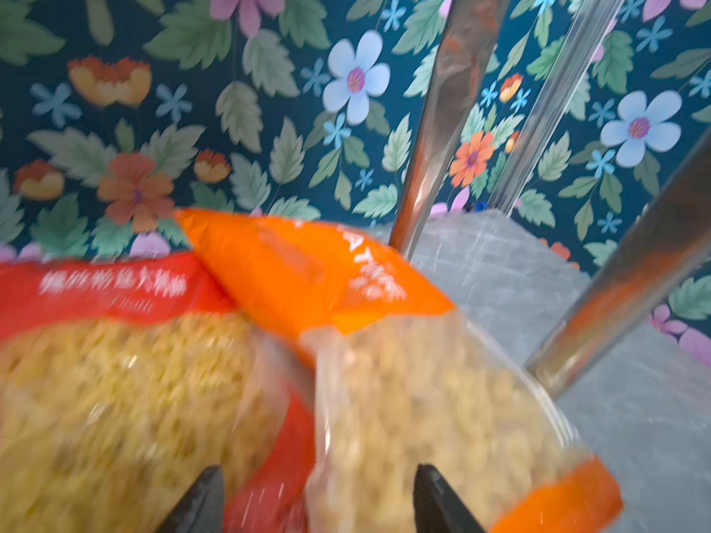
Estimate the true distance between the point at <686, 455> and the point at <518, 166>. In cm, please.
44.6 centimetres
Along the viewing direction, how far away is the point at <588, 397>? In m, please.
0.370 metres
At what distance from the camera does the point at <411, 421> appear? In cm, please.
17.4 centimetres
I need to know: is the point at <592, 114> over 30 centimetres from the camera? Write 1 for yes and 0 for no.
1
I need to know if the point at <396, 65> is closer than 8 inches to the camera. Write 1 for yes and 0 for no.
0
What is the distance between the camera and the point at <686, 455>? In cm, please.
34.2 centimetres
